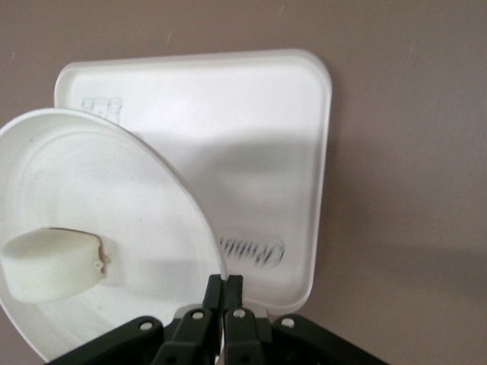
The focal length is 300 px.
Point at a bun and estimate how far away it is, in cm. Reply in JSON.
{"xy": [49, 265], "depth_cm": 18.6}
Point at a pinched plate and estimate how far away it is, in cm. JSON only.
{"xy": [115, 220], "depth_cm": 19.8}
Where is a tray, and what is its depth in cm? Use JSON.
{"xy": [259, 152], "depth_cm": 25.9}
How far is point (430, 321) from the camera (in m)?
0.227
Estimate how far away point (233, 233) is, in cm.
27.9
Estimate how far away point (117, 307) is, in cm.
21.8
